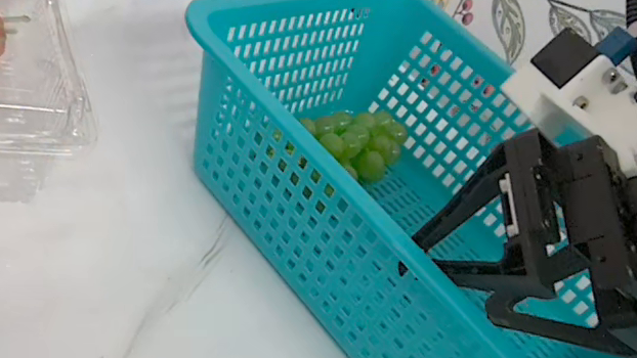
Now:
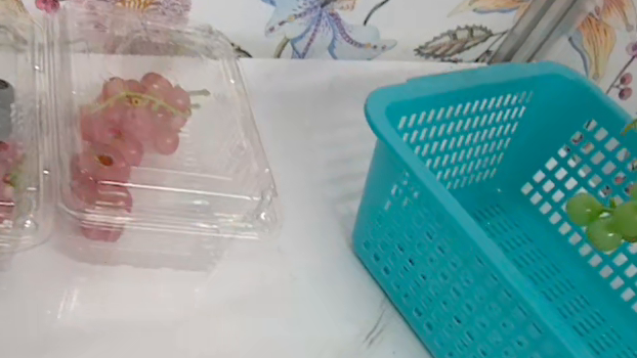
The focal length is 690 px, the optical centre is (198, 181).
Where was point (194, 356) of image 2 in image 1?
[8, 286]
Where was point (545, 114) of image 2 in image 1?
[384, 30]
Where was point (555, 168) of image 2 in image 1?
[397, 84]
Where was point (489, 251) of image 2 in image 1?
[303, 144]
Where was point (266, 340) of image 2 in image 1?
[92, 266]
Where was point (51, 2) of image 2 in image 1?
out of view
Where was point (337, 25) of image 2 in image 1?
out of view
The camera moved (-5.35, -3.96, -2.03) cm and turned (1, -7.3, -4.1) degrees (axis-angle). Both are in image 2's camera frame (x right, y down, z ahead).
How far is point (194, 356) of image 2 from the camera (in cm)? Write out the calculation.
Match in image 1: (8, 286)
Lens distortion: small, but non-square pixels can throw off triangulation
Estimated depth: about 38.5 cm
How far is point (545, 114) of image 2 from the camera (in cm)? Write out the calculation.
Match in image 1: (384, 30)
Lens distortion: small, but non-square pixels can throw off triangulation
Estimated depth: about 55.2 cm
